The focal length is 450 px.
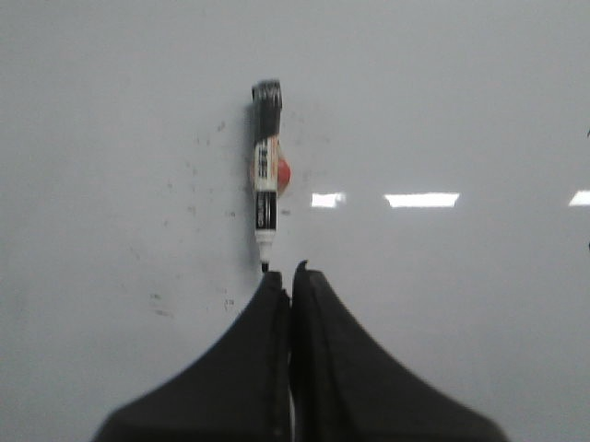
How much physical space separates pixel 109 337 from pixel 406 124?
10.36 inches

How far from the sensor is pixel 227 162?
1.087 feet

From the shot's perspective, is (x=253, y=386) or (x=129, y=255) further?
(x=129, y=255)

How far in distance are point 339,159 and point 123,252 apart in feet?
0.556

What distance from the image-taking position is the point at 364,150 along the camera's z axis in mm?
337

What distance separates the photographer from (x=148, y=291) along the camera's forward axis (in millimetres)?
322

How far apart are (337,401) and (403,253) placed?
282 mm

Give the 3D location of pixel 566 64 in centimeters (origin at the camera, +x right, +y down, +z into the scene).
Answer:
(20.7, -10.4, 34.8)

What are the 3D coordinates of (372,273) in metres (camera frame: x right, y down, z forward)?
(0.057, 0.054, 0.333)

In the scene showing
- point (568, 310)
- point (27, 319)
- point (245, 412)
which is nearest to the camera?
point (245, 412)

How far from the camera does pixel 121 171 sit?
1.072 ft

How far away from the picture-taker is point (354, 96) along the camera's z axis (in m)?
0.340

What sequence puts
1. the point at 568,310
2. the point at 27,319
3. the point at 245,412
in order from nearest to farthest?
the point at 245,412 < the point at 27,319 < the point at 568,310

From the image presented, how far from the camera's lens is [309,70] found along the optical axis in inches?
13.38

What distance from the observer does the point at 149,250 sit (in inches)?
12.75

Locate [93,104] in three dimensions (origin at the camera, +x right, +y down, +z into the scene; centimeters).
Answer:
(-14.6, -7.0, 32.9)

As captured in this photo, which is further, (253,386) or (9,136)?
(9,136)

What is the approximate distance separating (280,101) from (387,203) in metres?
0.108

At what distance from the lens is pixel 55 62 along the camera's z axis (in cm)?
33.1

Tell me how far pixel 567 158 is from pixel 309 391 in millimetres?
336

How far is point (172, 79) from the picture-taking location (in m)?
0.334

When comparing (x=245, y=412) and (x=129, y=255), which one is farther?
(x=129, y=255)

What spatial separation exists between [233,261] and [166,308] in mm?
57
